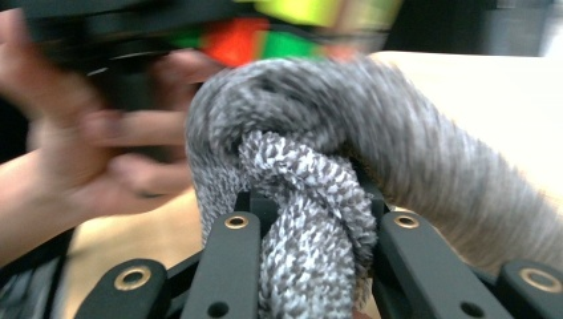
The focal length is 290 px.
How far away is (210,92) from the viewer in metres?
0.085

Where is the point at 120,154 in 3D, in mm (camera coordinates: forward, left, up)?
(165, 92, 3)

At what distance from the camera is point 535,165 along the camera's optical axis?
22.5cm

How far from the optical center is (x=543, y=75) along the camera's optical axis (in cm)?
34.0

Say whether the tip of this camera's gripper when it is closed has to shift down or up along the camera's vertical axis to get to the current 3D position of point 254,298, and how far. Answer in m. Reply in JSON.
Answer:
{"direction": "down", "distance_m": 0.018}

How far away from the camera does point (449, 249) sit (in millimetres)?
63

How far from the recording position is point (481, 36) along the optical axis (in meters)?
1.151

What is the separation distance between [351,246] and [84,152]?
0.496 ft

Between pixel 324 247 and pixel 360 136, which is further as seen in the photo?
pixel 360 136

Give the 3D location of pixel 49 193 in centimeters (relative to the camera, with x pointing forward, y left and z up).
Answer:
(17.3, 14.0, -2.1)

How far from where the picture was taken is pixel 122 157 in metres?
0.162

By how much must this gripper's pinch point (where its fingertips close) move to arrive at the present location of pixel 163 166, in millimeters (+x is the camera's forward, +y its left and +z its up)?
(54, 76, 2)

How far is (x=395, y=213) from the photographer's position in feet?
0.256

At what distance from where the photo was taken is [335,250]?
0.067 m

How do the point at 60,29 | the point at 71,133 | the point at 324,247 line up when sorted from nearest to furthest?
the point at 324,247
the point at 60,29
the point at 71,133

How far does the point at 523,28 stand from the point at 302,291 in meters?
1.951

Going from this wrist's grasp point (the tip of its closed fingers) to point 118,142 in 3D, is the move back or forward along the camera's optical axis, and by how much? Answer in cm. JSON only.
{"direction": "forward", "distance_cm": 3.5}

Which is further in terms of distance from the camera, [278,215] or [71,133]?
[71,133]

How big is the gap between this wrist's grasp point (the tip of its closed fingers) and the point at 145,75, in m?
0.098

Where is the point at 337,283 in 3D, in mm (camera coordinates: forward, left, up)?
(63, -13, -27)

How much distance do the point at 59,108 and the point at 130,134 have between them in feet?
0.105

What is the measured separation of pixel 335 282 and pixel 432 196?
0.158 feet

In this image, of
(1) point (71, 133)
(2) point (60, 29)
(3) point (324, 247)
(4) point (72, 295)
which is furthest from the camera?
(4) point (72, 295)

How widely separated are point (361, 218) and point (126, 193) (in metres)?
0.153

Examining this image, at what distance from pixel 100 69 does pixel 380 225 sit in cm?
13.9

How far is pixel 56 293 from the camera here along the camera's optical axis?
9.75 inches
